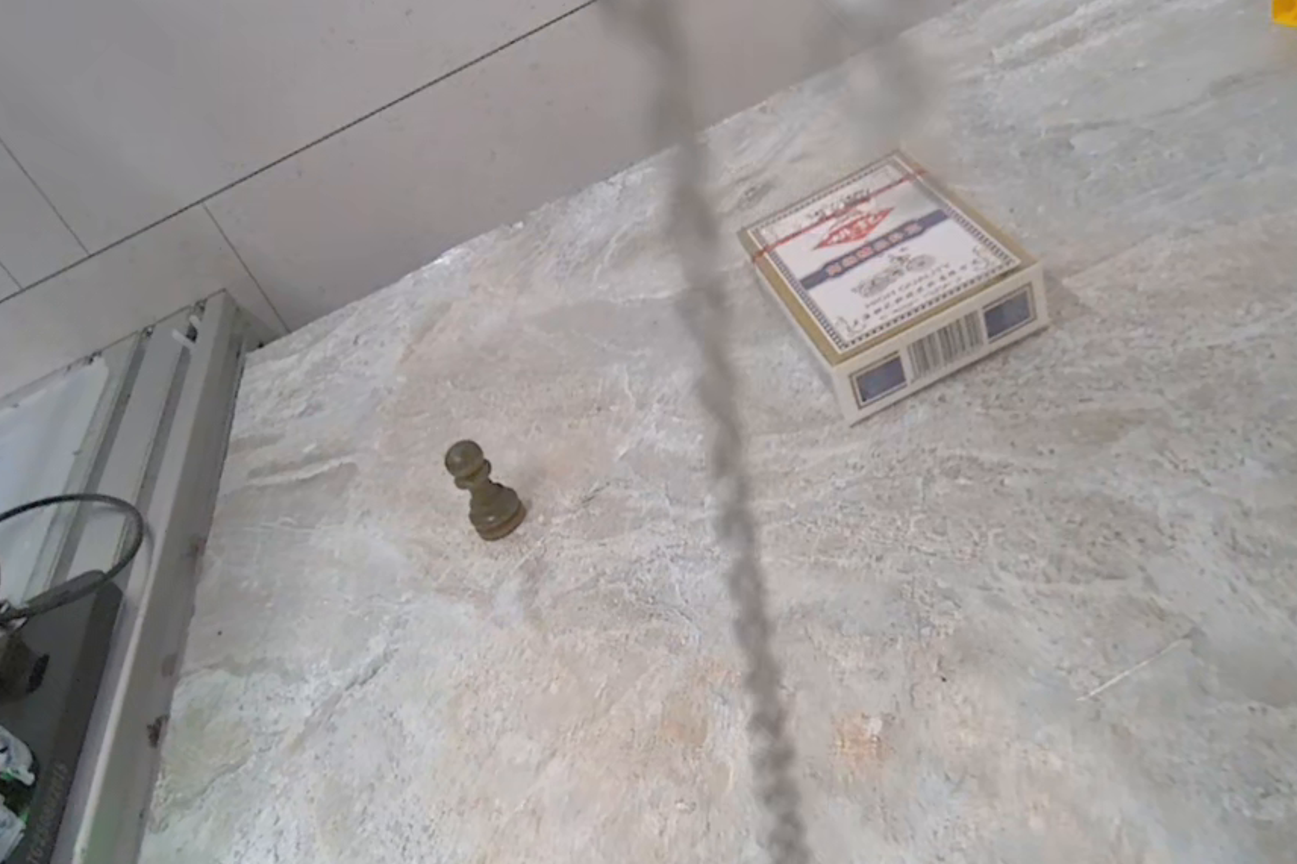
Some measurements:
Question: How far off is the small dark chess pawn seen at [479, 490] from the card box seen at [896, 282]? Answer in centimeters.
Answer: 13.4

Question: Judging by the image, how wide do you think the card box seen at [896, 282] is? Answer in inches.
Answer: 2.5

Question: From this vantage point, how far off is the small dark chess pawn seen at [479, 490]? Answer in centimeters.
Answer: 30.4

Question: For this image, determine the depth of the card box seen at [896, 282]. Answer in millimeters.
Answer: 290

